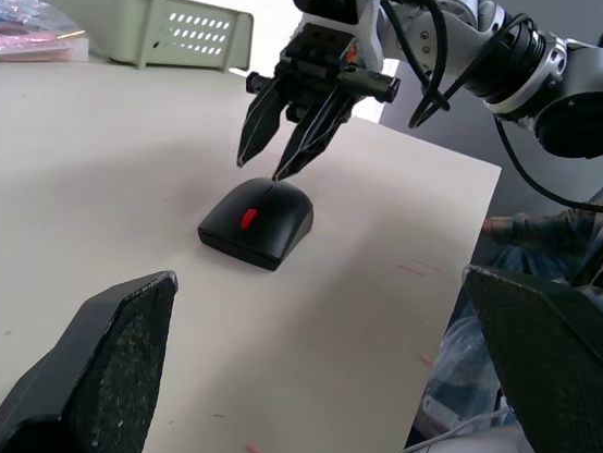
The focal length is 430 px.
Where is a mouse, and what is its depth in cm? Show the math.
Location: (257, 221)
Edge pixels: (227, 195), (291, 251)
Apparent span = √((291 − 227)² + (251 − 195)²) = 85 px
Real span ≈ 5.8 cm
Depth = focal length × real span / apparent span = 430 × 5.8 / 85 = 29.3 cm
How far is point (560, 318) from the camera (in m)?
0.070
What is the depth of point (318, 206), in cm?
37.1
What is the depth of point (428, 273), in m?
0.315
